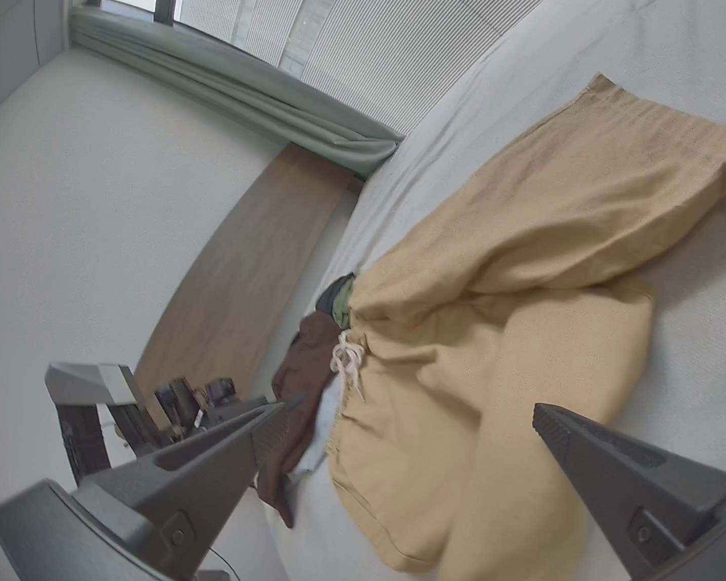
### Pixel (177, 186) vs pixel (404, 504): is the first one farther from the camera?
1. Yes
2. No
1.

### Along the viewing direction, how far away is pixel (300, 160)?
1. 481.2 cm
2. 124.5 cm
3. 63.3 cm
4. 244.8 cm
2.

### Report the depth value at pixel (550, 356).
1. 35.4 cm
2. 19.5 cm
3. 10.7 cm
3.

